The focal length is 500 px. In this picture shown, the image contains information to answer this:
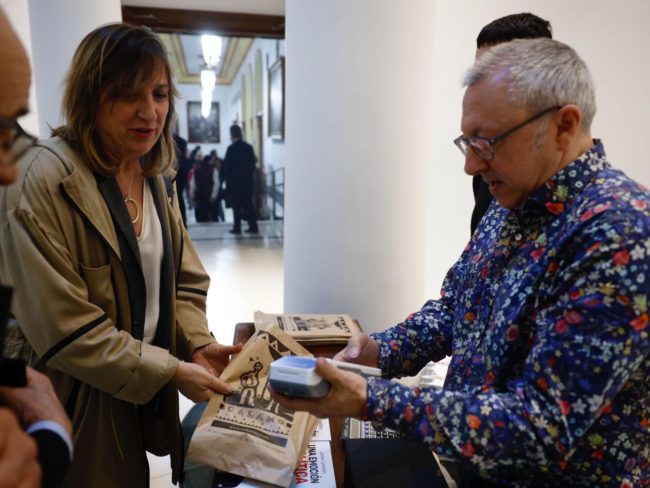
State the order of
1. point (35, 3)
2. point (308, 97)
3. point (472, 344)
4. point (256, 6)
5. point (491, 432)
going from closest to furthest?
point (491, 432)
point (472, 344)
point (308, 97)
point (35, 3)
point (256, 6)

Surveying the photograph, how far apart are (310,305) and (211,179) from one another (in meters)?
6.18

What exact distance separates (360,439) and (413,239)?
169 cm

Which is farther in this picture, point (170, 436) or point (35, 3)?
point (35, 3)

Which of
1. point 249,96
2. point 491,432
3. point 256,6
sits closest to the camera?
point 491,432

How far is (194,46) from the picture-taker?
27.8 feet

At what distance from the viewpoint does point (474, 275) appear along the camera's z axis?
127cm

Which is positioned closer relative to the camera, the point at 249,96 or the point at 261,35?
the point at 261,35

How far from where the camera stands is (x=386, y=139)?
272 cm

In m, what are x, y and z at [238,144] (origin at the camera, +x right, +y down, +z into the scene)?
(-1.39, -1.60, 8.01)

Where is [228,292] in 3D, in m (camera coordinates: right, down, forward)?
(-1.06, 0.54, 5.51)

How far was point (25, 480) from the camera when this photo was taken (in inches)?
23.5

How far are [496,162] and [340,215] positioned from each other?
1.68 metres

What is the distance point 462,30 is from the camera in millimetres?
3270

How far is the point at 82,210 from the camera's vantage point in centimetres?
132

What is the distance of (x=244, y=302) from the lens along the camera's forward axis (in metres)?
5.21

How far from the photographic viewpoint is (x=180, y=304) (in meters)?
1.74

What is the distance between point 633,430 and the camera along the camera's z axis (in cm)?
99

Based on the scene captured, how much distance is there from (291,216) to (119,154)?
1504 mm

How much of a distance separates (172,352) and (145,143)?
2.23 feet

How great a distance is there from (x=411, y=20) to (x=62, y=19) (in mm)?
2268

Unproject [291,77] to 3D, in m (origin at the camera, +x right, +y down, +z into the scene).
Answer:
(-0.19, -0.92, 2.76)

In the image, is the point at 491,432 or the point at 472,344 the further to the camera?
the point at 472,344
